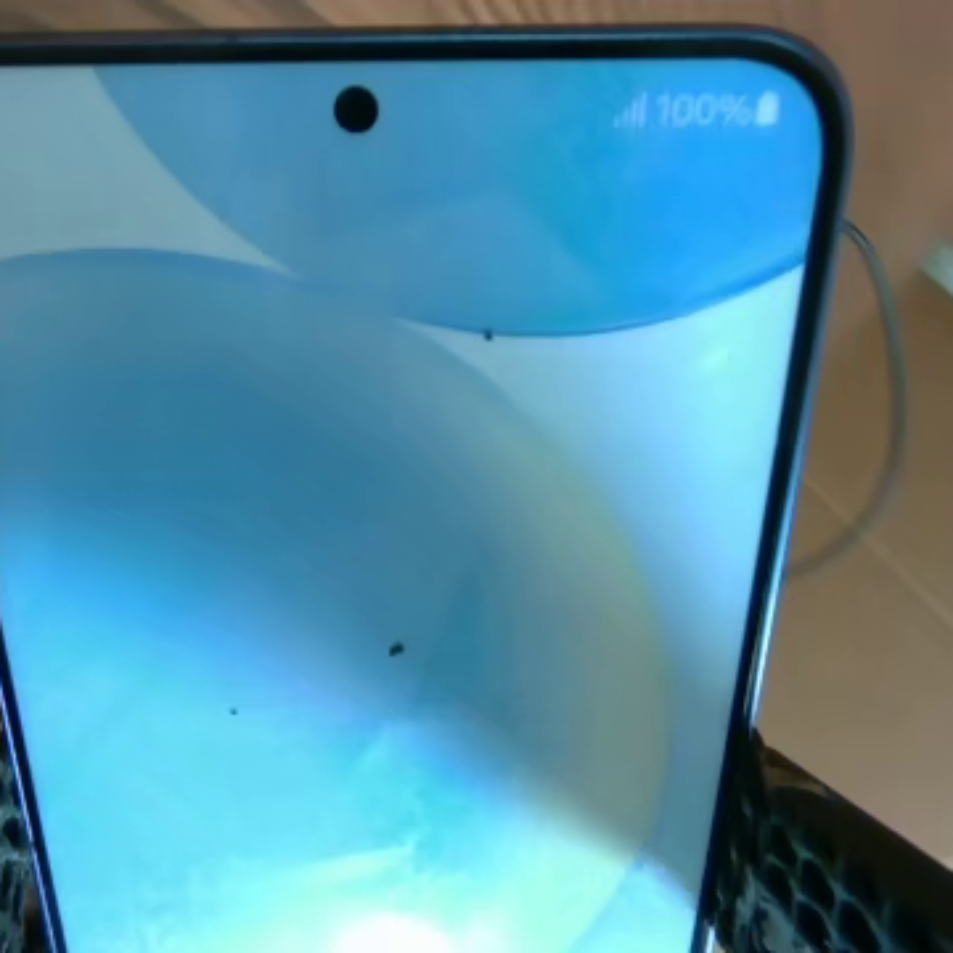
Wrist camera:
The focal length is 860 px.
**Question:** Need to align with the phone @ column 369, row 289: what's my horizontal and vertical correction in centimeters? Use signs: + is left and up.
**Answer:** 0.1, 5.4

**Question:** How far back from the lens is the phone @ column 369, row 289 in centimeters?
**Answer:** 7.3

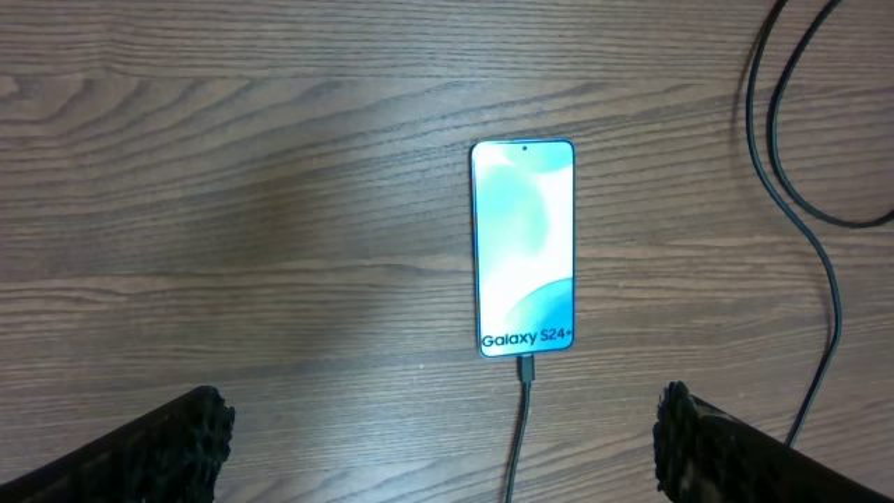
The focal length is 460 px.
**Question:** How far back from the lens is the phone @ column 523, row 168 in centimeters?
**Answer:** 31.9

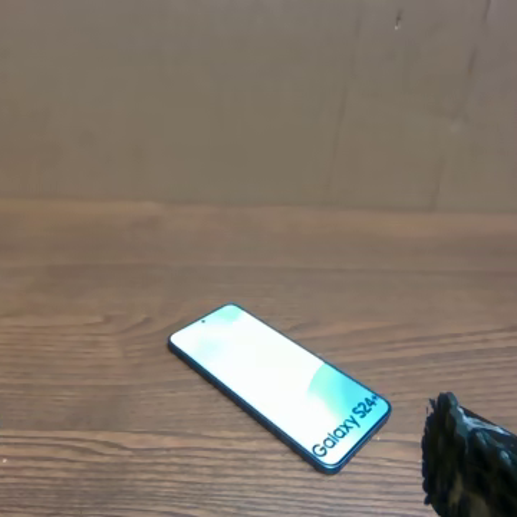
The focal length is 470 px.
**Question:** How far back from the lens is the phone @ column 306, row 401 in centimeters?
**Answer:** 31.5

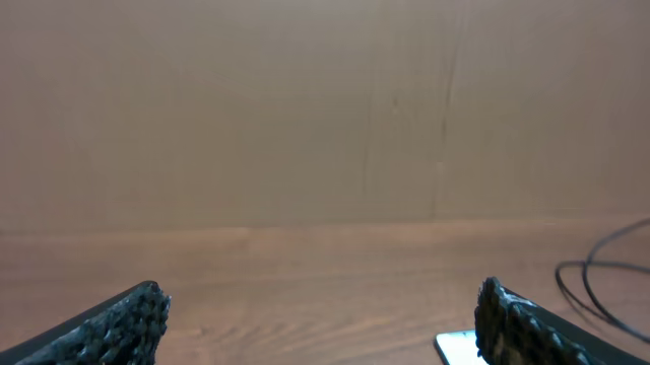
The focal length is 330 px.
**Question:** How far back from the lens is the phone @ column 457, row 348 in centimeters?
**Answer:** 36.8

